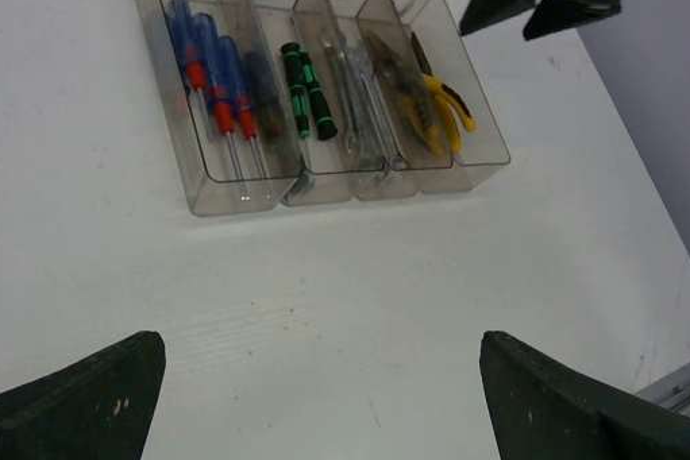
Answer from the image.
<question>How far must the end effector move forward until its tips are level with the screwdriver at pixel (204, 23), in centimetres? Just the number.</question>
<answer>38.0</answer>
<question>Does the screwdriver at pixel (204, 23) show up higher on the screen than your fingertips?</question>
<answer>yes</answer>
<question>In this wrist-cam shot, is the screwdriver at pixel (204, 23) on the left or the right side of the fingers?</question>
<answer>left</answer>
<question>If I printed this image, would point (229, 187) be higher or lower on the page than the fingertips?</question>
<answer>higher</answer>
